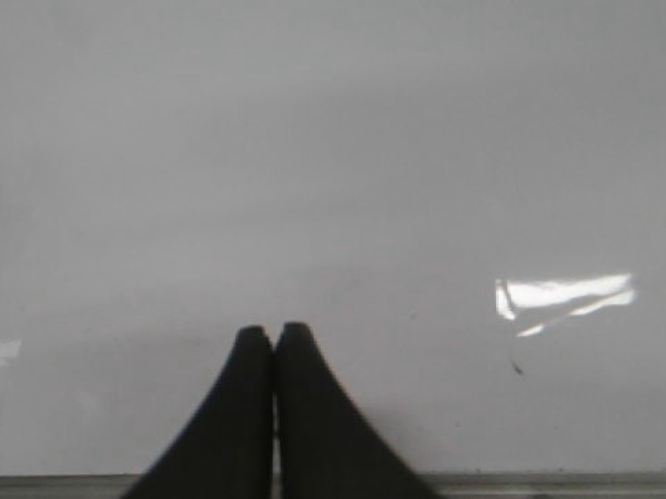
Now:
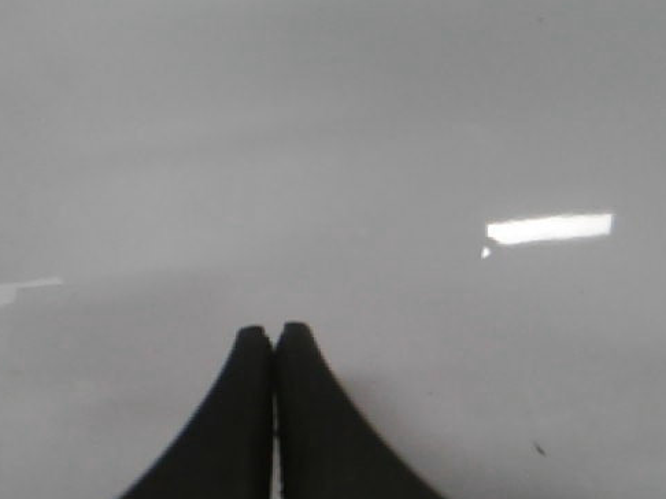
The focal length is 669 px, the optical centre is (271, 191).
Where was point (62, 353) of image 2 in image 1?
[69, 289]
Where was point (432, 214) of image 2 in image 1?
[415, 150]
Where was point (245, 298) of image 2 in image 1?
[242, 233]
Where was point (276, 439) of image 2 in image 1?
on the gripper
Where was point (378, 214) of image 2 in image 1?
[365, 151]
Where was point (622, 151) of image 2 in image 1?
[588, 86]
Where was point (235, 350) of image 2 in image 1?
on the gripper
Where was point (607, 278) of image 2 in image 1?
[577, 205]
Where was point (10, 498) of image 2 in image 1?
[13, 432]
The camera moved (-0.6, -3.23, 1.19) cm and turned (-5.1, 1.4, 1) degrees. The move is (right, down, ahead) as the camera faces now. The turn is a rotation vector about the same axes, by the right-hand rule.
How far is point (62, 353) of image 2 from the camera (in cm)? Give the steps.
Same point in image 1: (69, 289)
Lens distortion: small
With the camera's turn undone = (69, 289) rotated by (5.1, -1.4, -1) degrees = (54, 233)
Parallax in y = 233 − 353 = -120 px
Pixels from centre = 233 − 191 = 42 px
Depth = (focal length × move down − pixels from centre × move ahead) / parallax = (669 × (-3.23) − 42 × 1.19) / (-120) = (-2160.87 − 49.98) / (-120) = -2210.85 / (-120) = 18.4 cm
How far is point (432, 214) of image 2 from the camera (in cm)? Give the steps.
Same point in image 1: (415, 150)
Lens distortion: small
With the camera's turn undone = (415, 150) rotated by (5.1, -1.4, -1) degrees = (398, 88)
Parallax in y = 88 − 214 = -126 px
Pixels from centre = 88 − 191 = -103 px
Depth = (focal length × move down − pixels from centre × move ahead) / parallax = (669 × (-3.23) − (-103) × 1.19) / (-126) = (-2160.87 − (-122.57)) / (-126) = -2038.3 / (-126) = 16.2 cm
